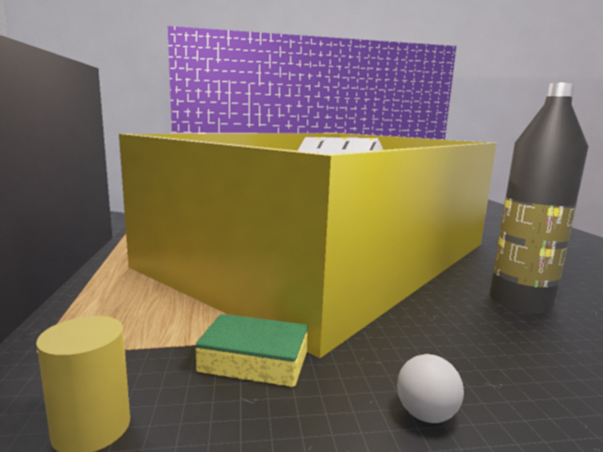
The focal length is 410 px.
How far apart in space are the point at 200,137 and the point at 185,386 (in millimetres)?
473

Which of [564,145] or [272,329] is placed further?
[564,145]

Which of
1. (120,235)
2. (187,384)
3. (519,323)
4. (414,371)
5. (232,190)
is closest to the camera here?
(414,371)

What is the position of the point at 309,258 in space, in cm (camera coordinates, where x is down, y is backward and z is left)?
(3.4, -43.3, -0.8)

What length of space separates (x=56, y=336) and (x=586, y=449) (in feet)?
1.420

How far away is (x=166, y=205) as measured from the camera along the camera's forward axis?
0.585 metres

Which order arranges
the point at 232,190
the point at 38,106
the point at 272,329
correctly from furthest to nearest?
the point at 38,106 → the point at 232,190 → the point at 272,329

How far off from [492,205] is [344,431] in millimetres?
1192

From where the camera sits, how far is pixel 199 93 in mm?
1616

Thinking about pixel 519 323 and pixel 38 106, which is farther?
pixel 38 106

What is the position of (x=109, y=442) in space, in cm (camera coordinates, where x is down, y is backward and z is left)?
(17.0, -32.2, 15.1)

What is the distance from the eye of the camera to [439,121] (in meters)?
1.781

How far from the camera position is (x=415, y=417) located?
0.365 metres

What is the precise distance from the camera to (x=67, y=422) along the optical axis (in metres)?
0.304

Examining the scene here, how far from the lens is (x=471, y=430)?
352mm

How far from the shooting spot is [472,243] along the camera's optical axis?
2.784 feet

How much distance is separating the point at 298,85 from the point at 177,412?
58.95 inches

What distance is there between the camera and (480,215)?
33.58 inches

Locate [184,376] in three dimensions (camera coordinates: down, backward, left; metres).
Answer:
(0.150, -0.410, 0.117)

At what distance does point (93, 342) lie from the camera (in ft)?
1.006

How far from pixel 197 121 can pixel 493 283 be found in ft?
4.404

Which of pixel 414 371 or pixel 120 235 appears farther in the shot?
pixel 120 235

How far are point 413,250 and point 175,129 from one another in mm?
1303
